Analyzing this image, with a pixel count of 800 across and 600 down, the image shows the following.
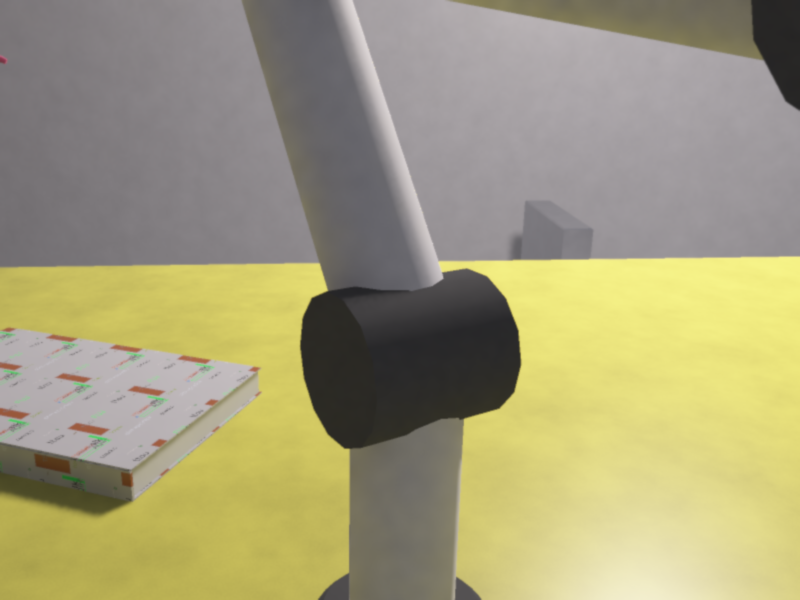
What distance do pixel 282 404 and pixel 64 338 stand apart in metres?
0.202

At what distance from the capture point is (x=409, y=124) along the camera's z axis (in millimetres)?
2850

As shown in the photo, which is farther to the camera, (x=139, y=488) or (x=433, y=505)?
(x=139, y=488)

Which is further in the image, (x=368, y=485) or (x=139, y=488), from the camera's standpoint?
(x=139, y=488)

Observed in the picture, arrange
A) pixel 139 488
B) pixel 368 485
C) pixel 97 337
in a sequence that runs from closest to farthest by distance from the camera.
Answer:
pixel 368 485, pixel 139 488, pixel 97 337

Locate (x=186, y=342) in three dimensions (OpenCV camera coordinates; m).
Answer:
(-0.190, 0.038, 0.726)

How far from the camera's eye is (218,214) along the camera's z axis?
9.927 feet

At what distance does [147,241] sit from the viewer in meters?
3.089

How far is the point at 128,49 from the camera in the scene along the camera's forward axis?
287.2 cm

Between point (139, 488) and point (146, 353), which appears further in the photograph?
point (146, 353)

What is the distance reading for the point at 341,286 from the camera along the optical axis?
0.300 meters

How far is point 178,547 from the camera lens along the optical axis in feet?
1.447

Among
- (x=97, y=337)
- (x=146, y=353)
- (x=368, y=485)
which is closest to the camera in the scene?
(x=368, y=485)

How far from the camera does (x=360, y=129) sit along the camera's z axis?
30.6cm

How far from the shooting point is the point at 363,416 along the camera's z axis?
0.280 metres

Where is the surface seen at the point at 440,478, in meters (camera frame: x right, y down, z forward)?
(0.015, 0.067, 0.305)

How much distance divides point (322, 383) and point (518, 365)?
7.3 cm

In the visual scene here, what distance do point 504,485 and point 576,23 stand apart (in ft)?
1.158

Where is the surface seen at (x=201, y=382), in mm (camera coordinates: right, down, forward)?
(-144, 60, 594)

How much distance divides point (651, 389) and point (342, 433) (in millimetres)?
420

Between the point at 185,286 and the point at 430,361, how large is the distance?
648 millimetres

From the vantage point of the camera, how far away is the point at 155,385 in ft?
1.927

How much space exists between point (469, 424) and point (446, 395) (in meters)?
0.306
